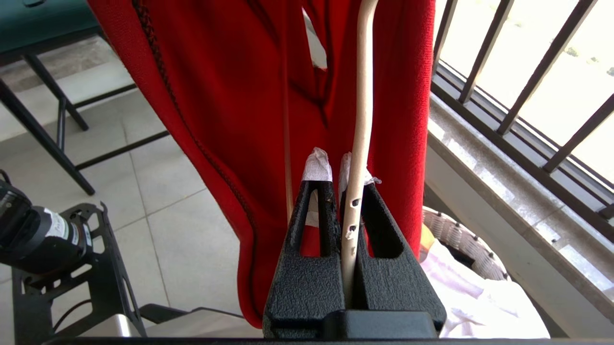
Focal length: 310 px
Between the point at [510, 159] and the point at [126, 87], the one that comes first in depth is the point at [510, 159].
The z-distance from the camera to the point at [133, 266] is 98.6 cm.
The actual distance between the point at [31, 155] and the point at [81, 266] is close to 115.2 cm.
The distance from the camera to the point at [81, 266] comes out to 49.0 cm.
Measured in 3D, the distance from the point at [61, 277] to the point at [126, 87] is 107.0 cm.
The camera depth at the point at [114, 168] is 122.4 cm.
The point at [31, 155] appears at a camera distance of 128.7 cm.
